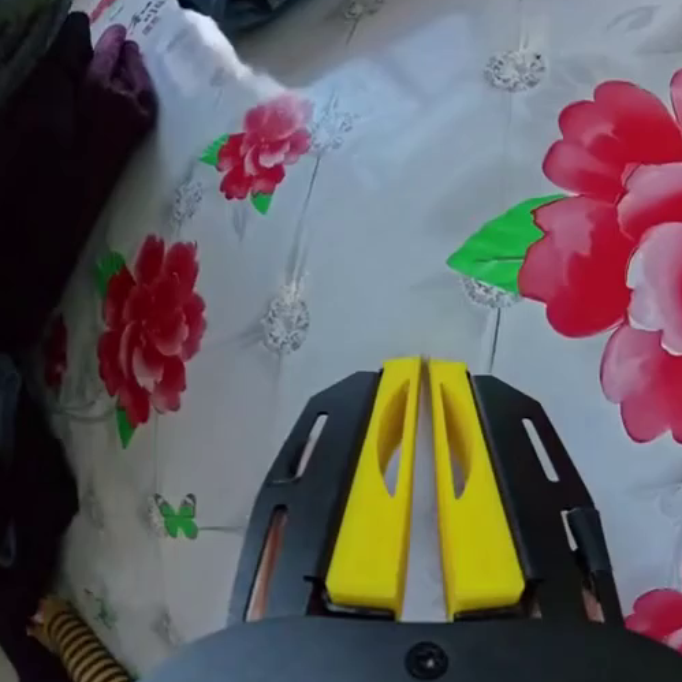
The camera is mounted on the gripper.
Given the surface at (655, 75) and the surface at (156, 611), return the one closer to the camera.
surface at (655, 75)
Please tell me whether the surface at (138, 532) or the surface at (643, 79) is farther from the camera.
surface at (138, 532)
For this image, determine the depth of the surface at (313, 653). [centimeters] Just the number.
4.6
